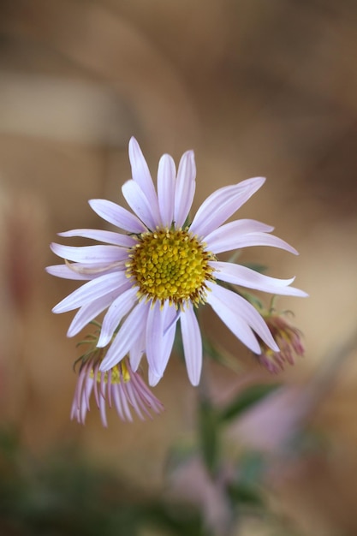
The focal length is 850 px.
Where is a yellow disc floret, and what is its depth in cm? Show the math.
Location: (170, 266)
Endpoints: (130, 253), (211, 280)
Size in the image = √((211 − 130)² + (280 − 253)²) = 85 px
Real size ≈ 1.2 cm
Distance from the camera = focal length × real size / size in the image = 850 × 1.2 / 85 = 12.0 cm
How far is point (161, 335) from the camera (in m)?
0.114
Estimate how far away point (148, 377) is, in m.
0.111
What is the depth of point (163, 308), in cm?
12.2
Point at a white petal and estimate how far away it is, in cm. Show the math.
Location: (254, 279)
Endpoints: (210, 265), (306, 294)
Size in the image = √((306 − 210)² + (294 − 265)²) = 100 px
Real size ≈ 1.4 cm
Distance from the camera = focal length × real size / size in the image = 850 × 1.4 / 100 = 11.9 cm
